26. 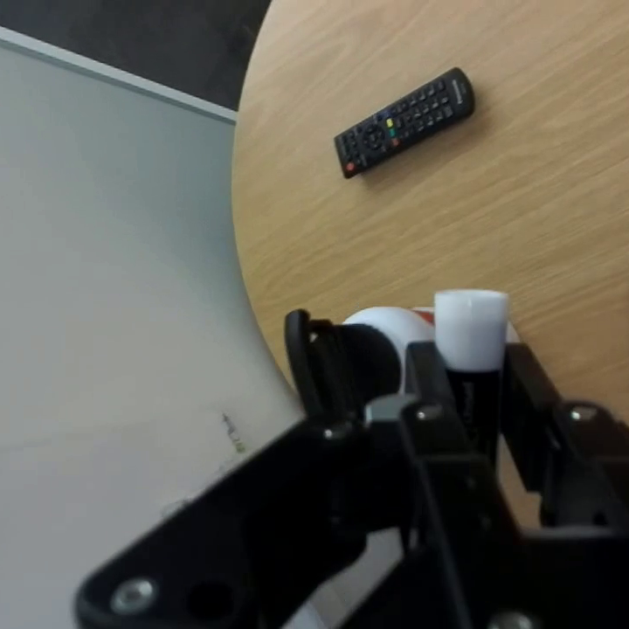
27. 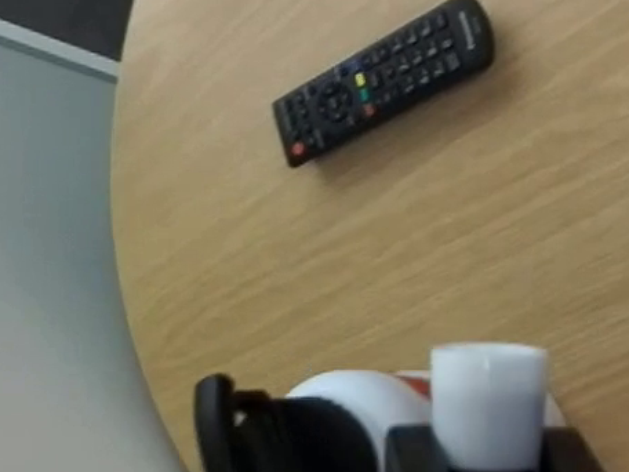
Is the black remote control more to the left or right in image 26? right
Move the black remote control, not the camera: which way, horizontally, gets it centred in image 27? left
